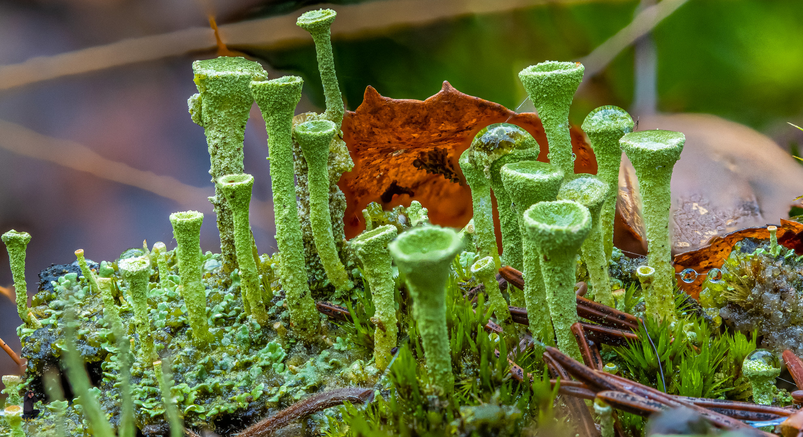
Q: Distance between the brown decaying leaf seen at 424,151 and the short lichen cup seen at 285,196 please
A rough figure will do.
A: 0.02 metres
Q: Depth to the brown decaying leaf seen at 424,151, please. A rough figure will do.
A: 0.06 metres
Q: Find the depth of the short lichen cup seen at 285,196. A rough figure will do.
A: 0.05 metres
